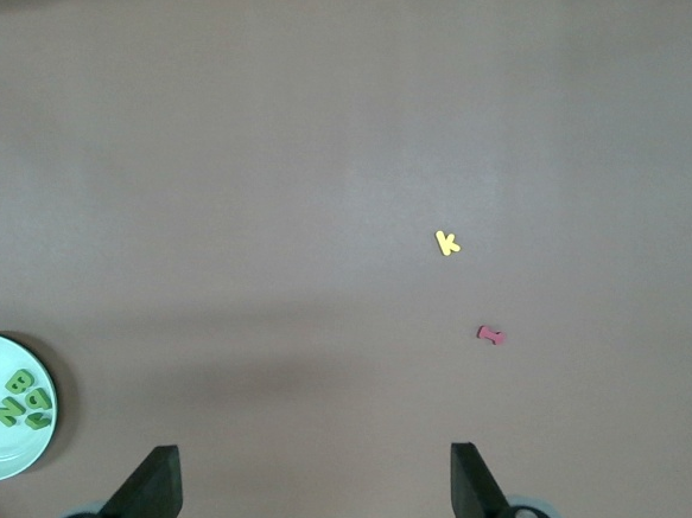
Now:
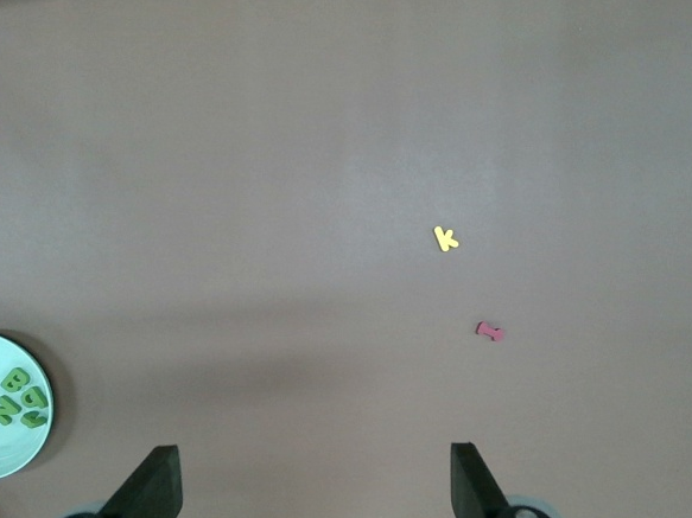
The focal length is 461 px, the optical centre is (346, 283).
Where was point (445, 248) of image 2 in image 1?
[447, 252]
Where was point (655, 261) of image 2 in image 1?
[656, 265]
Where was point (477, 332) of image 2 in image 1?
[478, 336]
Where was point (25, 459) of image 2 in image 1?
[29, 460]
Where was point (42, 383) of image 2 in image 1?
[46, 385]
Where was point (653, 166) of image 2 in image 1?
[653, 172]
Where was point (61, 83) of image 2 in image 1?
[67, 88]
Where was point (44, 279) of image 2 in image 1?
[49, 281]
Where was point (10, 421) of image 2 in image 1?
[14, 422]
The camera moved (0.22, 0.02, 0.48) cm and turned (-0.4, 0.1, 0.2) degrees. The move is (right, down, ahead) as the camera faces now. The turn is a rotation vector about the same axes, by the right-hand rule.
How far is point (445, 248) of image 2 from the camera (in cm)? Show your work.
In image 1: (447, 252)
Lens distortion: small
Without the rotation = (447, 252) rotated by (0.4, -0.1, -0.2) degrees = (446, 248)
Shift in x = 446 - 445 = 1 px, too small to triangulate
Estimated depth ~ 59.8 cm
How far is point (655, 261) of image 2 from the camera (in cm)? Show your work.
In image 1: (656, 265)
Lens distortion: small
Without the rotation = (656, 265) rotated by (0.4, -0.1, -0.2) degrees = (655, 261)
Shift in x = 655 - 655 = 0 px, too small to triangulate
Estimated depth ~ 60.1 cm
